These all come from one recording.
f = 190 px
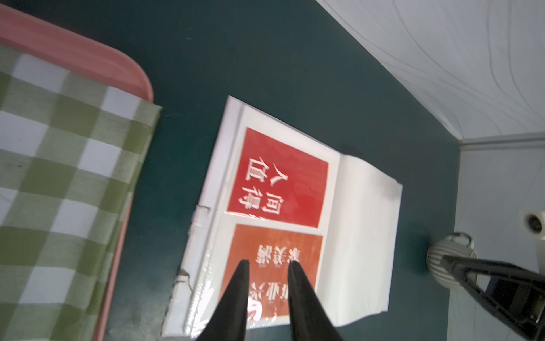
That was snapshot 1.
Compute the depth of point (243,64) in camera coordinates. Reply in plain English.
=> That's 0.224 m.
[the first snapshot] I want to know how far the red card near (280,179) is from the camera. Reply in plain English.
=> Around 0.243 m.
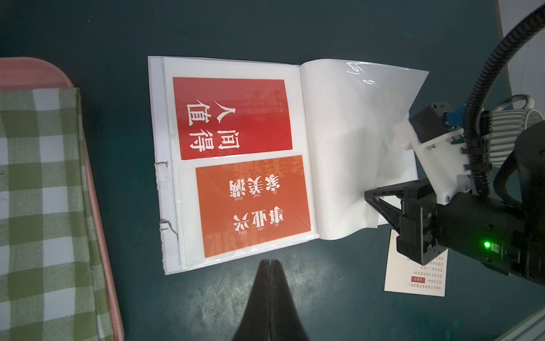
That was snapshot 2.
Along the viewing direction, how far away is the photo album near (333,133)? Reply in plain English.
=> 0.277 m or so.
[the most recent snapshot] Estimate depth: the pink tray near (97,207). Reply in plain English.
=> Close to 0.193 m.
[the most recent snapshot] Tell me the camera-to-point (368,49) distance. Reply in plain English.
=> The depth is 0.324 m.
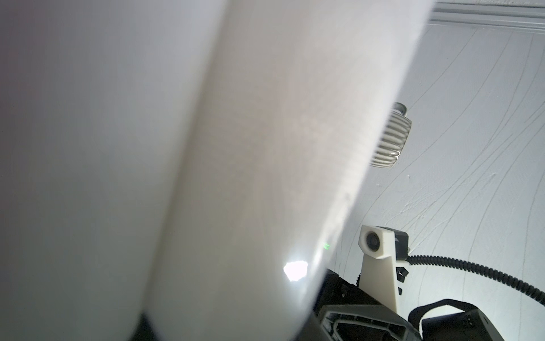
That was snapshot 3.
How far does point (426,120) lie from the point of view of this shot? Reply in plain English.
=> I'd say 0.508 m.
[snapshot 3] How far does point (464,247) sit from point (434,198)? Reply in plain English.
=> approx 0.124 m
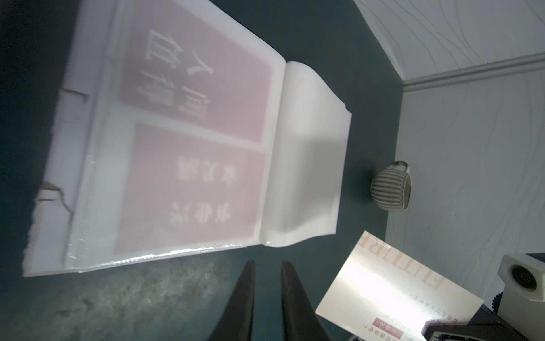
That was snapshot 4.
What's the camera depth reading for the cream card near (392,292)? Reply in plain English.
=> 0.203 m or so.
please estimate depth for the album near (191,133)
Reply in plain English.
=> Estimated at 0.180 m.
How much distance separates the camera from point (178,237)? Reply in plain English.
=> The depth is 0.180 m.
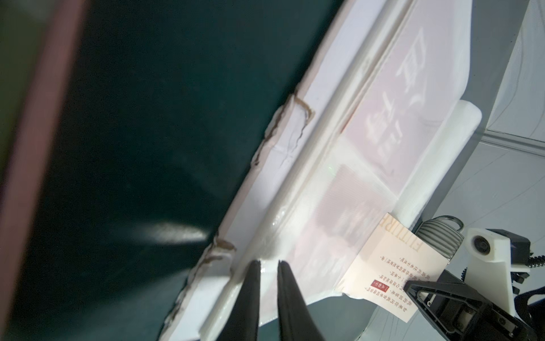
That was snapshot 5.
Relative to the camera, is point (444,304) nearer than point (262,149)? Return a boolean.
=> False
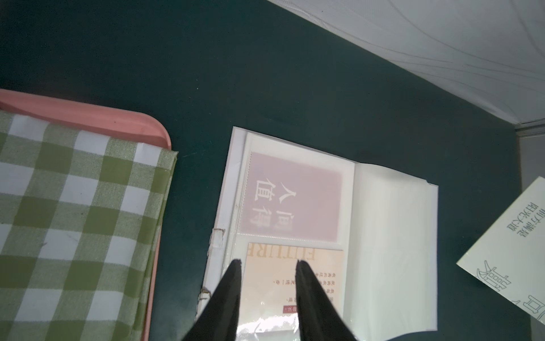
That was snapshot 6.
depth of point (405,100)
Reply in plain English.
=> 0.365 m.
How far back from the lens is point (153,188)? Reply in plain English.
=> 0.194 m.
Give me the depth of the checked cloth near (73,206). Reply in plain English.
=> 0.171 m from the camera.
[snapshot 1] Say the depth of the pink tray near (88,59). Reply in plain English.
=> It's about 0.154 m away.
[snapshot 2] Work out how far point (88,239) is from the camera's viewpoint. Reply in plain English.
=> Around 0.188 m.
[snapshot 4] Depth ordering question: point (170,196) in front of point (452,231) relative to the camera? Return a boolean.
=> True
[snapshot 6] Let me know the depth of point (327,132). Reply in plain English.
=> Its depth is about 0.290 m.
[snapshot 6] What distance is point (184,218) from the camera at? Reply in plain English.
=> About 0.214 m.
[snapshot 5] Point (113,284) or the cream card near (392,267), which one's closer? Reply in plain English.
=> It looks like point (113,284) is nearer.
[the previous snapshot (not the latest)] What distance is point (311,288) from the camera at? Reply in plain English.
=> It's 0.157 m away.
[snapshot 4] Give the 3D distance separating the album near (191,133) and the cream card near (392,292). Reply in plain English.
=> Best guess: 0.258 m.
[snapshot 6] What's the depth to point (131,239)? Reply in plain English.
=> Approximately 0.183 m.
